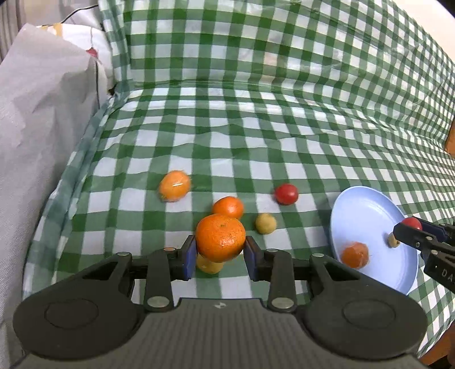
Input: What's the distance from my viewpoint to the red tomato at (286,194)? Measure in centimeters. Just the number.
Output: 28.9
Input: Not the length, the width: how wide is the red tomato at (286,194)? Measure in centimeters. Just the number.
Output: 3.6
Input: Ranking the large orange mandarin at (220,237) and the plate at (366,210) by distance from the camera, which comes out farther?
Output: plate
